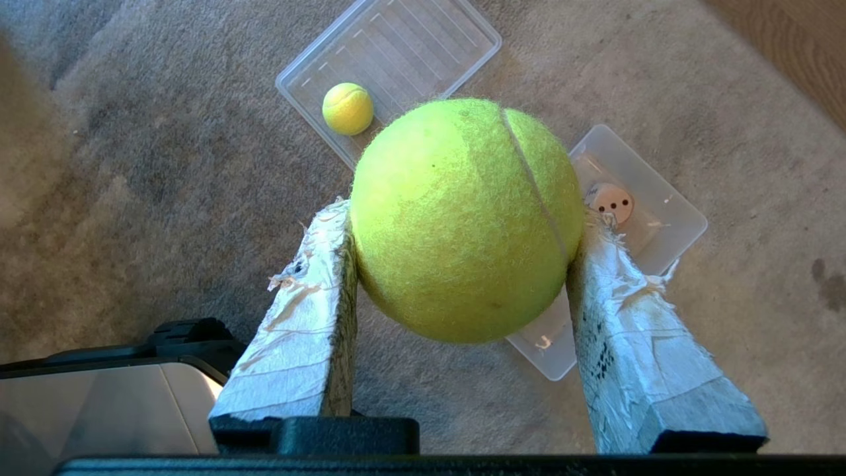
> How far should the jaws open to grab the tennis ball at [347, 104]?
Around 6.4 centimeters, I'd say.
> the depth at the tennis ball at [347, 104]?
Maybe 52.4 centimeters.
